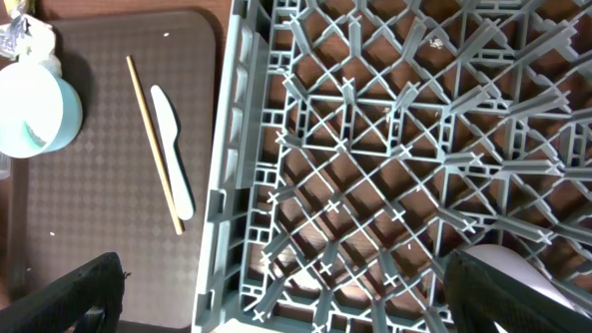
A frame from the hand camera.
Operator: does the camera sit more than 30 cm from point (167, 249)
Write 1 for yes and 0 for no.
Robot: 1
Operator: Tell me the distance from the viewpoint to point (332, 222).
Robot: 14.4 in from the camera.
